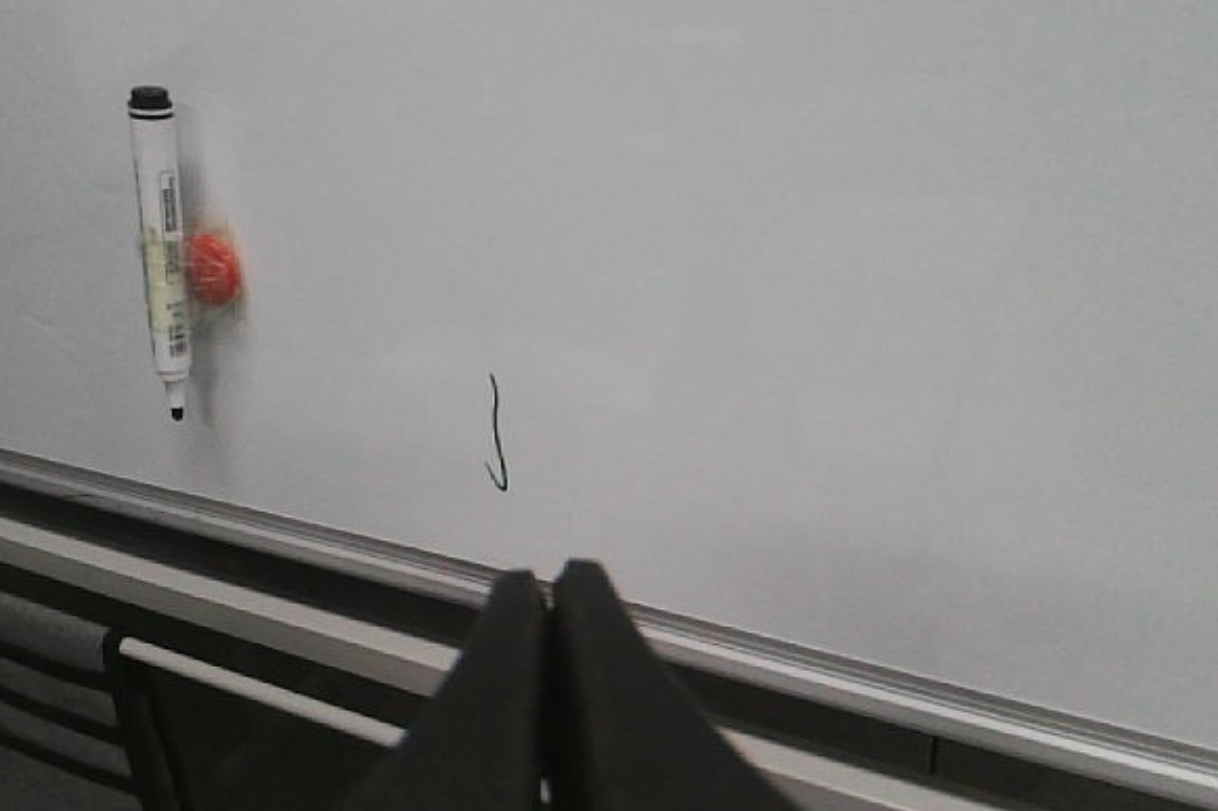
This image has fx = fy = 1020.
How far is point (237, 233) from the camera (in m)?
0.400
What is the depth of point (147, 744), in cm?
59.0
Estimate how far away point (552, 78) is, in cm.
31.6
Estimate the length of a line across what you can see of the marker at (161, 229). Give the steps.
True size ≈ 13.5 cm
Endpoints: (148, 86), (179, 420)
Size in the image = √((179 − 148)² + (420 − 86)²) = 335 px
